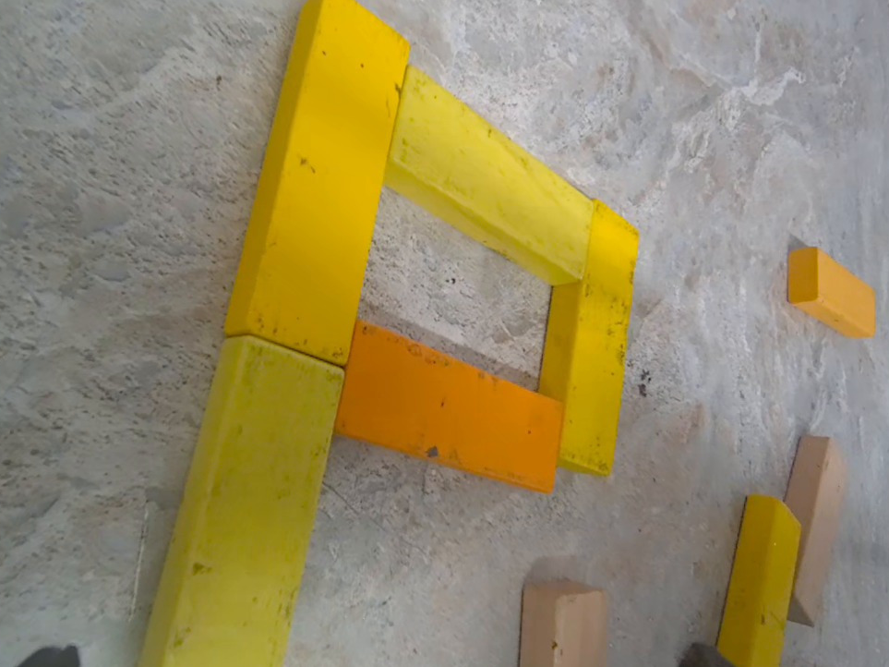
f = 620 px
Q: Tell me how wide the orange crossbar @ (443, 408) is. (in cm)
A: 2.7 cm.
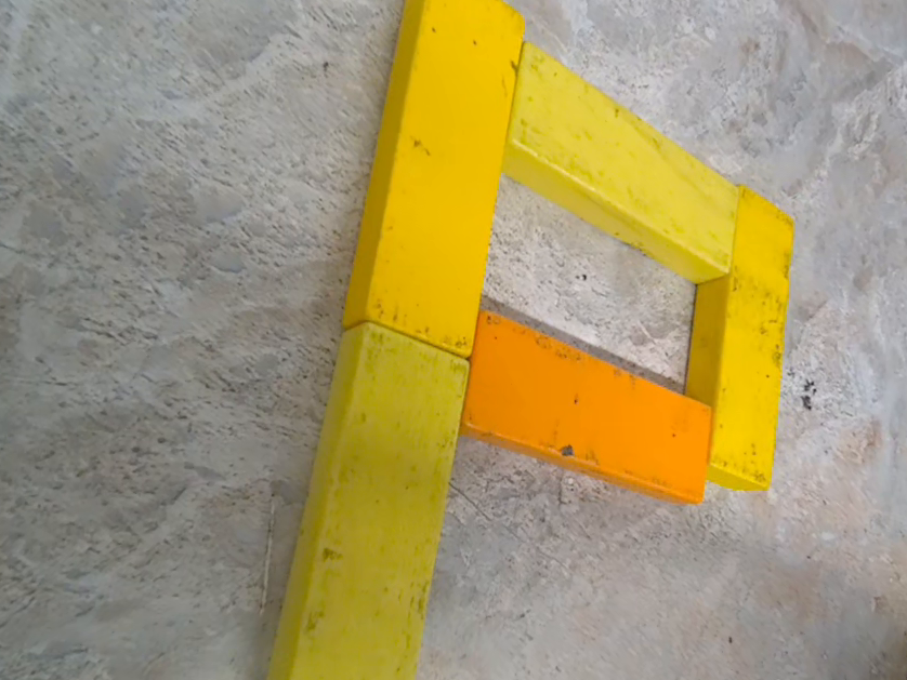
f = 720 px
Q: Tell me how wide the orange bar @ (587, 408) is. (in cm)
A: 2.9 cm.
